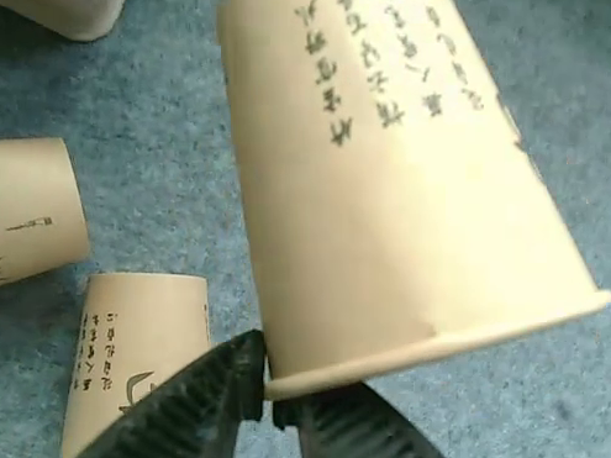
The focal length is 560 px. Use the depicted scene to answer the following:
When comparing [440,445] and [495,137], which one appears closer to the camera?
[495,137]

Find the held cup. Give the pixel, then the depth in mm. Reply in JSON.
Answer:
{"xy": [389, 156], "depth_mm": 99}

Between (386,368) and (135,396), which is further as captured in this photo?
(135,396)

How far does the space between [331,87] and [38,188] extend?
15.3 cm

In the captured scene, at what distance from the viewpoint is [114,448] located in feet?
0.287

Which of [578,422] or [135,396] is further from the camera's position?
[578,422]

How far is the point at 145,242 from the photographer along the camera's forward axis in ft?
0.921

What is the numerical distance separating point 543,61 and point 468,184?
1.011 feet

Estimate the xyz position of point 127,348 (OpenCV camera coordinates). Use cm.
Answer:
(-7.1, 4.8, 22.2)

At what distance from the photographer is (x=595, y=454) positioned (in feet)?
1.198

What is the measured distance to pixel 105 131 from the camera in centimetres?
27.7

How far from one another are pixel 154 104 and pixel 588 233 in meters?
0.283

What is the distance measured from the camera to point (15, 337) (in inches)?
10.26

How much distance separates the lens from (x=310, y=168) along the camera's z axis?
10.6 cm

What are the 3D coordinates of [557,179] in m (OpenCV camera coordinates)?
(0.163, -0.032, 0.362)

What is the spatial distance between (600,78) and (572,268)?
333 mm

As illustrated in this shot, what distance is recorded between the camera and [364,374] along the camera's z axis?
9.3 cm

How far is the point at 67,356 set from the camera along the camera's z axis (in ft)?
0.877
